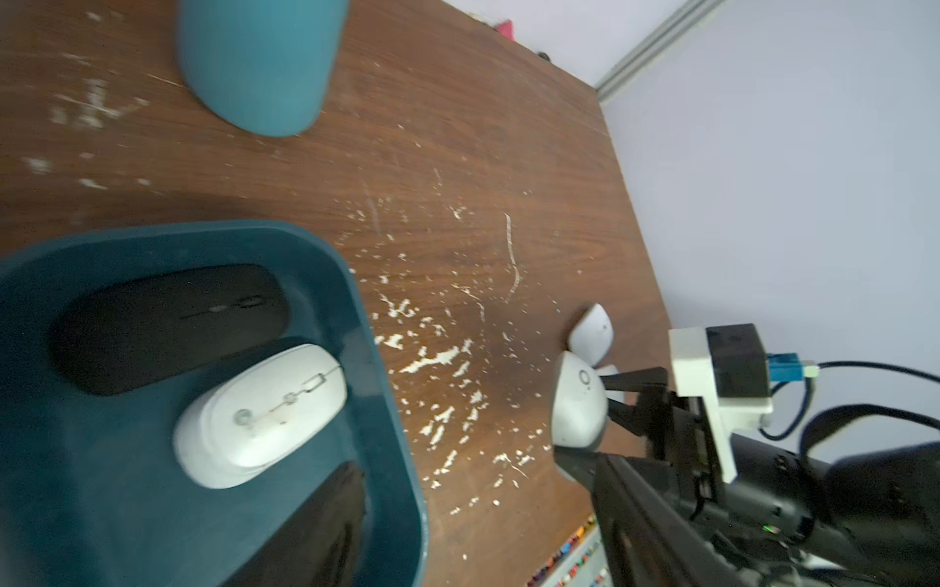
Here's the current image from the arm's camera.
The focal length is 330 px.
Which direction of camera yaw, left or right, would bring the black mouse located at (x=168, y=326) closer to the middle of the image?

left

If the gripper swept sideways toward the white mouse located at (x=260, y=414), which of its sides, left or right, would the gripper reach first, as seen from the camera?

right

